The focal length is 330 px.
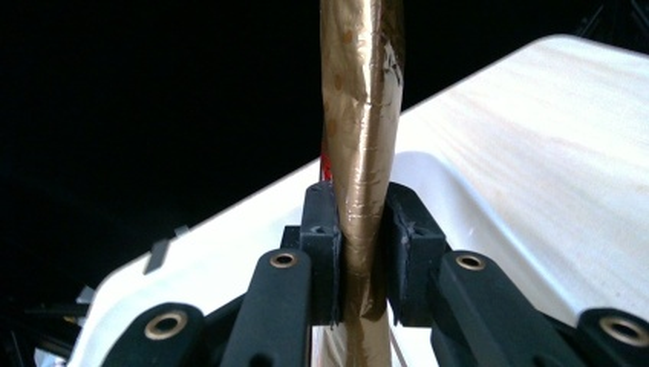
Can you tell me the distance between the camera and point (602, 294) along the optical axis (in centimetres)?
19.0

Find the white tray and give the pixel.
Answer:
[461,207]

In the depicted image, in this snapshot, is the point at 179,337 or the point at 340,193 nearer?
the point at 179,337

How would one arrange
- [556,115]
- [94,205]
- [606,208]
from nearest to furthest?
[606,208], [556,115], [94,205]

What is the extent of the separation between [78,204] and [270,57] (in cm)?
72.2

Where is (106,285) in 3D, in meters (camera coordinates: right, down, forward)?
(-0.258, 0.121, 0.392)

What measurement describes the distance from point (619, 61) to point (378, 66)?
1.176 ft

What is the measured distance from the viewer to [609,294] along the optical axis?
18.9 centimetres

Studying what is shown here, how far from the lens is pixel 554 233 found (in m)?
0.22

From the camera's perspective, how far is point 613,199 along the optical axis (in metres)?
0.22

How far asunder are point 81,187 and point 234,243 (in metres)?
0.96

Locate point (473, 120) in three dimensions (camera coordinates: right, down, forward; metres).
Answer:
(0.149, -0.063, 0.329)

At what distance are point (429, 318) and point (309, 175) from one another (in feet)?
0.97

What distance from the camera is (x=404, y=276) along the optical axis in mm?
76

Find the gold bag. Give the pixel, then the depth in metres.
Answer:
[365,153], 0.074 metres

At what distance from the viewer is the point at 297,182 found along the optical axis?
0.37 metres

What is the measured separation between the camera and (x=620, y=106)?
0.885ft

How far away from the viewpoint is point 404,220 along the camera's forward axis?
3.17 inches

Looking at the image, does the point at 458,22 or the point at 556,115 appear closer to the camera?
the point at 556,115
